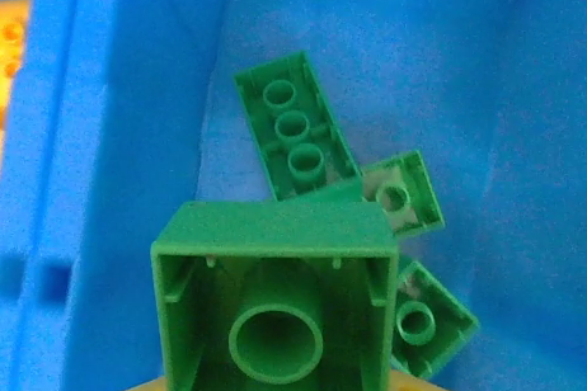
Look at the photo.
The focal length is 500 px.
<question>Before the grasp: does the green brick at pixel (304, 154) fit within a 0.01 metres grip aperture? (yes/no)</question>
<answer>No</answer>
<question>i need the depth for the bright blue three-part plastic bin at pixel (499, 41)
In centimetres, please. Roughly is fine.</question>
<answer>21 centimetres</answer>
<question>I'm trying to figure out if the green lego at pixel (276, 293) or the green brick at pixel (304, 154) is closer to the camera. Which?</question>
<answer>The green lego</answer>
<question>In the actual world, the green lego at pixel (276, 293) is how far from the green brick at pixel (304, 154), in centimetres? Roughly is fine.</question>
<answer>12 centimetres</answer>
